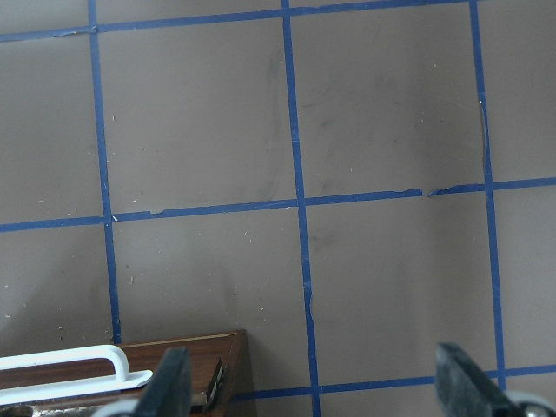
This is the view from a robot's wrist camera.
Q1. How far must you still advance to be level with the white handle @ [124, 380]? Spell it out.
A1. Two hundred two millimetres.

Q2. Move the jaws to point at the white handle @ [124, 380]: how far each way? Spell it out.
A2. Left one hundred fifty-nine millimetres; down one hundred twenty-three millimetres.

